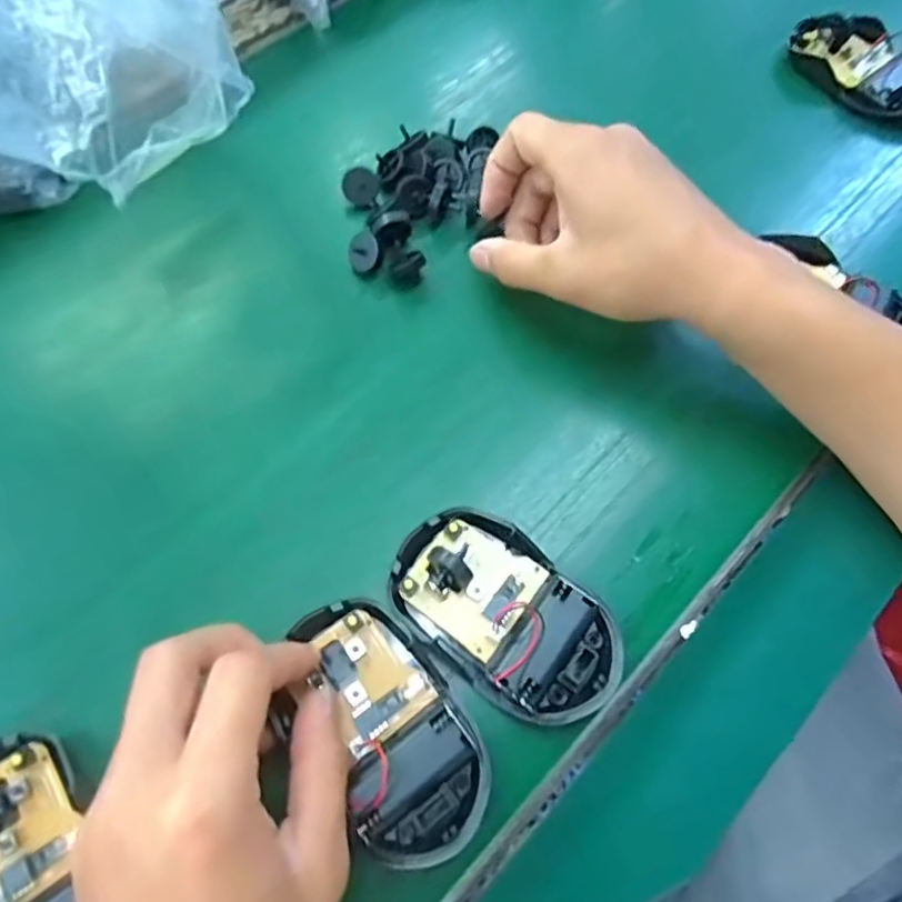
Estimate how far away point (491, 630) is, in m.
0.246
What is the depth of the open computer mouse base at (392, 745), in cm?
24.3
